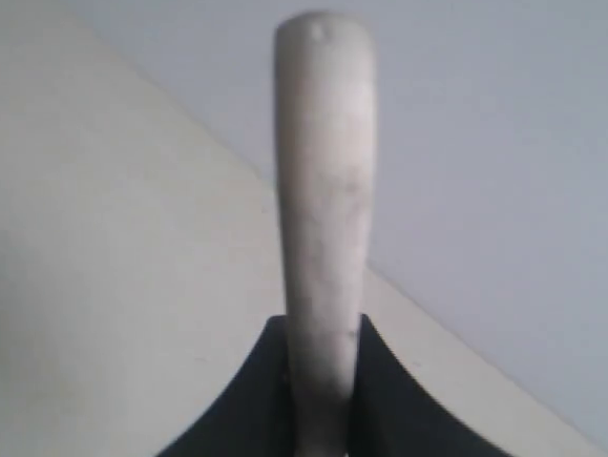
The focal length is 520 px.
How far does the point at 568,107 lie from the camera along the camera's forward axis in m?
0.358

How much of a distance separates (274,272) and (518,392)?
262 mm

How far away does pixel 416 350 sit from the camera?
0.488m

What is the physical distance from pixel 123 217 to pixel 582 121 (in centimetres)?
36.5

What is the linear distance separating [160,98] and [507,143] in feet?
1.205

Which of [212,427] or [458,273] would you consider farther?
[458,273]

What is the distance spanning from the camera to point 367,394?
0.279 feet

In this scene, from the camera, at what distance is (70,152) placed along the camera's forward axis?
1.541ft

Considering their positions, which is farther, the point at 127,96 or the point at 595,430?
the point at 127,96

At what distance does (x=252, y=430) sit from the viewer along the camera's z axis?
7.5 cm

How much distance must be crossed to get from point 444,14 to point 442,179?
0.131 meters

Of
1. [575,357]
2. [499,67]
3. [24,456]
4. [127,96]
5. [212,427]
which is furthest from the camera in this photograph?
[127,96]

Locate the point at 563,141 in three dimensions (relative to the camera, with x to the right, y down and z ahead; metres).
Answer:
(0.186, -0.063, 0.369)

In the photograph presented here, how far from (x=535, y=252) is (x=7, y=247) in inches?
16.10

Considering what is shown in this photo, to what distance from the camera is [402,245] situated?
0.493 m

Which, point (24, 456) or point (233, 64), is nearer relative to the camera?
point (24, 456)

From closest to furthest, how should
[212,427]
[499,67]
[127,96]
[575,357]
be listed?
[212,427] → [499,67] → [575,357] → [127,96]

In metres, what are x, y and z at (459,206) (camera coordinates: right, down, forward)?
(0.132, -0.019, 0.440)

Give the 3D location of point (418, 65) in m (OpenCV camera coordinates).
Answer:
(0.089, -0.127, 0.400)

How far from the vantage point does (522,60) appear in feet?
1.177

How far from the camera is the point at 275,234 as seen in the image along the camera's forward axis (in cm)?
50.7

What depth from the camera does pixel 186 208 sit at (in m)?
0.482

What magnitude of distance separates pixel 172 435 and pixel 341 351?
30.8cm
